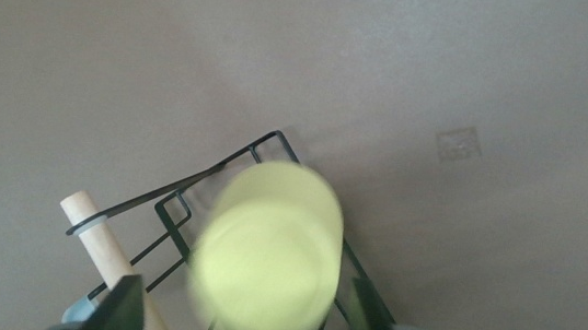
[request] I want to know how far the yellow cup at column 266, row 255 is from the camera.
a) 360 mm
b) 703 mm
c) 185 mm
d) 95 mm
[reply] c
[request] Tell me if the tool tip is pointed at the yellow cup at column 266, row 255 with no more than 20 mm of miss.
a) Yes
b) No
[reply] a
